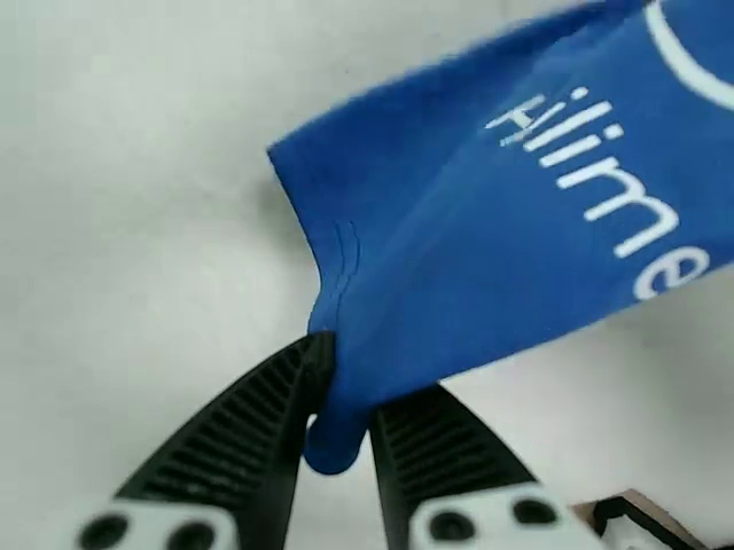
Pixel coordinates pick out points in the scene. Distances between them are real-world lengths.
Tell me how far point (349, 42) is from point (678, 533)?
0.288m

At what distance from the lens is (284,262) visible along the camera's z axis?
0.773 feet

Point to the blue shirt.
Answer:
(516,219)

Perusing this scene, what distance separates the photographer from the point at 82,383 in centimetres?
26.1

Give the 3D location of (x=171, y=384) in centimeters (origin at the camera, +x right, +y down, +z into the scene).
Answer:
(-9.7, 5.4, 25.8)

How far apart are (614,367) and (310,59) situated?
0.628 feet

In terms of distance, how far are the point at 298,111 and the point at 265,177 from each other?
31mm

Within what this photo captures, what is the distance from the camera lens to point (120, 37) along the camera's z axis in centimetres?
21.6

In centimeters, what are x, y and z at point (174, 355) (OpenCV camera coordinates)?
(-9.4, 3.9, 25.3)

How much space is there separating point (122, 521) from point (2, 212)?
0.223 meters

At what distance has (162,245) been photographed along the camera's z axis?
238mm

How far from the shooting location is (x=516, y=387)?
9.68 inches

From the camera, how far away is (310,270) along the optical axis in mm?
236

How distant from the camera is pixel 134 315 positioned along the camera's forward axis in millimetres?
248

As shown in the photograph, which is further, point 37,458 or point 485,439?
point 37,458

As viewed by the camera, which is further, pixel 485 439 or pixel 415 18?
pixel 415 18

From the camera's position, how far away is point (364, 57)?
211 millimetres
